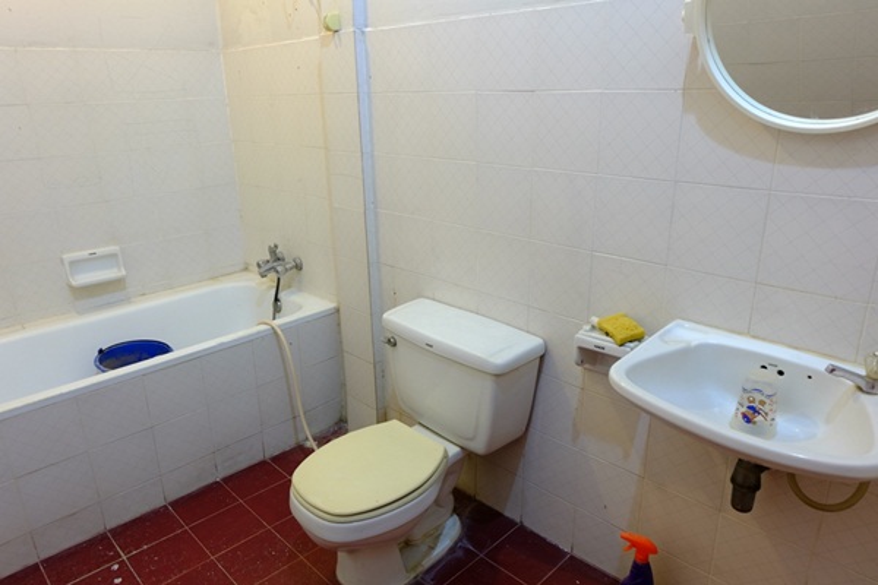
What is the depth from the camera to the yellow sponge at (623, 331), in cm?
147.1
